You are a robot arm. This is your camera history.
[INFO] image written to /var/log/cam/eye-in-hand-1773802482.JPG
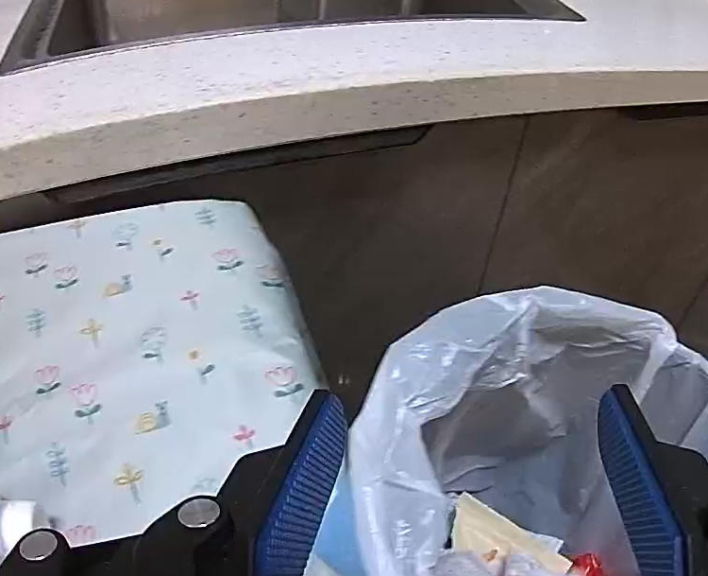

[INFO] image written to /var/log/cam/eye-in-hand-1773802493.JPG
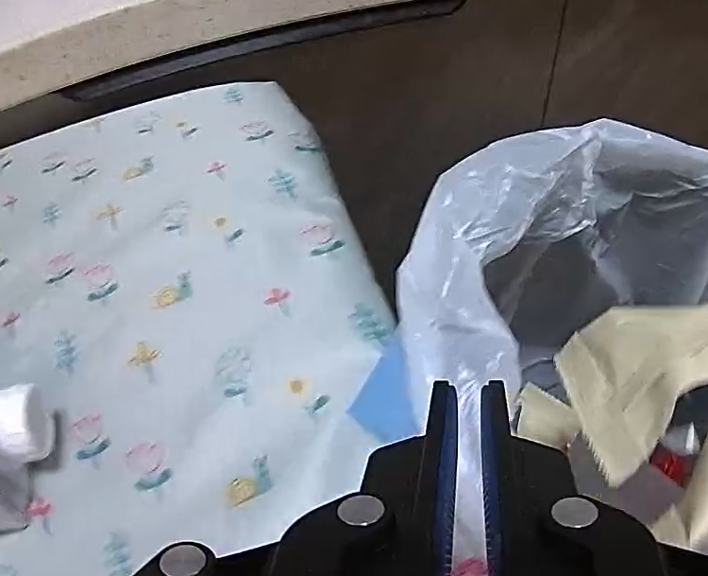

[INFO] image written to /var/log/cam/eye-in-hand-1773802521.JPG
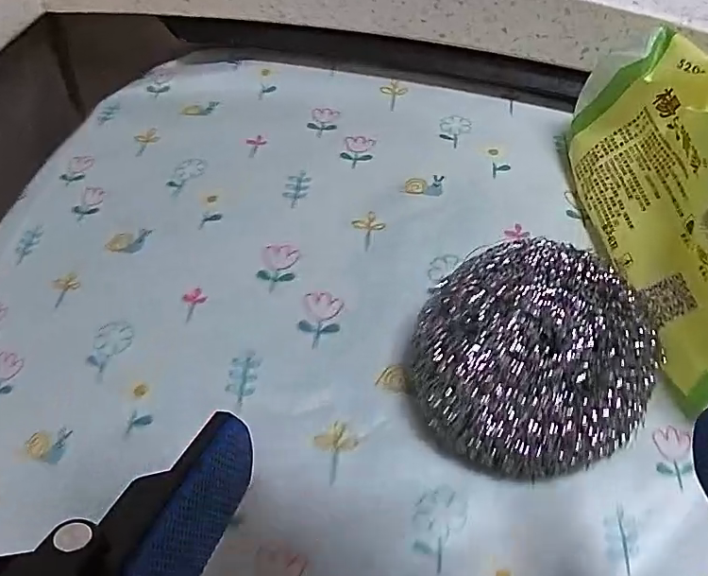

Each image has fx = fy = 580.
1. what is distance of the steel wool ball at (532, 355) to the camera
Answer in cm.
About 16.1 centimetres from the camera.
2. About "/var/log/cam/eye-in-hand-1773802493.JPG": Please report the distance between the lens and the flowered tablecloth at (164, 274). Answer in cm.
It's 26.1 centimetres away.
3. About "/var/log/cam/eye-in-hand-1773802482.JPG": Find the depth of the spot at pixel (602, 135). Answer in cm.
Roughly 52.8 centimetres.
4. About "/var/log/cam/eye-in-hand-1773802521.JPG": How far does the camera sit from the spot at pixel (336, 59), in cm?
Estimated at 31.3 centimetres.
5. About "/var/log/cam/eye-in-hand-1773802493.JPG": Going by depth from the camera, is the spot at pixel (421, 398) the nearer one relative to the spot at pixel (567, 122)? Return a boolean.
True
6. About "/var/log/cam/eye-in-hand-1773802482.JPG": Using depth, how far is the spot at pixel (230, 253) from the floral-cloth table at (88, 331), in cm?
Best guess: 10.4 centimetres.
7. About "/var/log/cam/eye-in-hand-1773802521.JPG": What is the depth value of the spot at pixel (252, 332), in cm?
Its depth is about 21.4 centimetres.
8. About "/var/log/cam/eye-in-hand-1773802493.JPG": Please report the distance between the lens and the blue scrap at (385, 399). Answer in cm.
That's 20.7 centimetres.
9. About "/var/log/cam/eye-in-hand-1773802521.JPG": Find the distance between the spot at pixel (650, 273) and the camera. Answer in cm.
That's 19.7 centimetres.
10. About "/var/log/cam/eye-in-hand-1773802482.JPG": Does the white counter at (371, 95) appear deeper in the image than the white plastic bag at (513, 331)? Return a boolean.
True
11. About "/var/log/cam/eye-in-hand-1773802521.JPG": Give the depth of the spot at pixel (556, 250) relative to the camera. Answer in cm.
17.8 centimetres or so.
